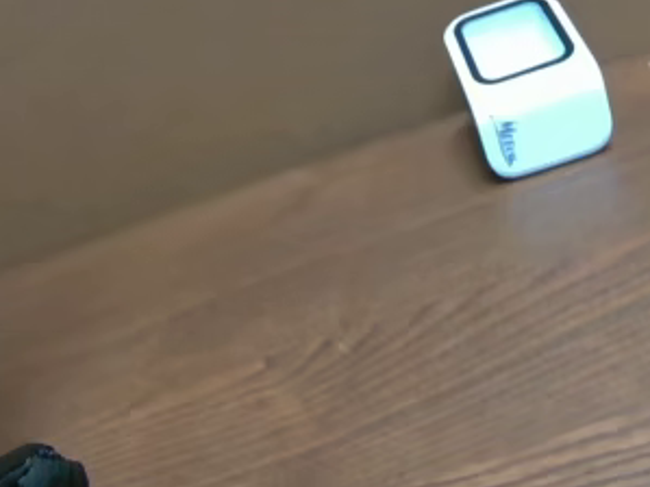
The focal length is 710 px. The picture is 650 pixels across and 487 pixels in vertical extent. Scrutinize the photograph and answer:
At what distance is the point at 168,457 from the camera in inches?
15.04

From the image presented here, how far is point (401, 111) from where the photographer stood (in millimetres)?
627

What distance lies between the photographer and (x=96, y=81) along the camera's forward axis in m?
0.62

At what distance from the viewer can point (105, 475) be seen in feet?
1.27

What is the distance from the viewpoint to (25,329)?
57.0 centimetres

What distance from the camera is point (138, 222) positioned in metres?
0.69

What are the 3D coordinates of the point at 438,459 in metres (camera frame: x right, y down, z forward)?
(0.051, 0.096, 0.310)

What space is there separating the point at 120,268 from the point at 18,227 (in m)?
0.16

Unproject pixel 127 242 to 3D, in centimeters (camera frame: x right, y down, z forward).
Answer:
(-16.8, -0.1, 63.6)

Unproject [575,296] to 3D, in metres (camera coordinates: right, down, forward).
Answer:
(0.133, 0.028, 0.362)

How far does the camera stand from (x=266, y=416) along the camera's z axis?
14.89 inches

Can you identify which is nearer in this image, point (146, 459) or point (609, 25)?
point (146, 459)

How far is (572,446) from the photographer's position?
287 millimetres

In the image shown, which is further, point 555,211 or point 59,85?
point 59,85

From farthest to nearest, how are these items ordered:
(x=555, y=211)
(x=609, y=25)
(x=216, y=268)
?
(x=609, y=25)
(x=216, y=268)
(x=555, y=211)

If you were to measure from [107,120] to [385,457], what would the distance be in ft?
1.43

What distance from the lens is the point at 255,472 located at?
0.35m

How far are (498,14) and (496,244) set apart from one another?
0.19 meters

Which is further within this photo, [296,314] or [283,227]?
[283,227]

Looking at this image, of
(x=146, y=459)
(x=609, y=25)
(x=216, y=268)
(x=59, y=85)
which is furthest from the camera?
(x=59, y=85)

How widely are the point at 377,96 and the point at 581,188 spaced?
233 millimetres

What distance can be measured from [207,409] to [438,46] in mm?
362

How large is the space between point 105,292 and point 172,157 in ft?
0.49
